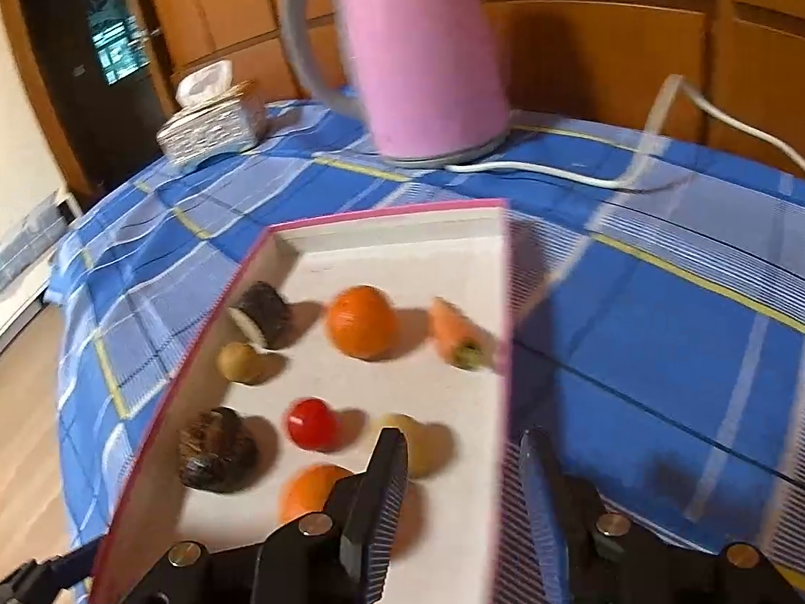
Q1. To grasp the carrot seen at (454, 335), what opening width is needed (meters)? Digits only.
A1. 0.023

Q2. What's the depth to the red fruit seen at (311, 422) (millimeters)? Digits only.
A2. 196

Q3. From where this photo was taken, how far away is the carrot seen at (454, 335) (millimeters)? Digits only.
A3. 225

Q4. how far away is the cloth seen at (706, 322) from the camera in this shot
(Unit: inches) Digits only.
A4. 9.4

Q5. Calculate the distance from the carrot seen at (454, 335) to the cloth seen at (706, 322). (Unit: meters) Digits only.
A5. 0.151

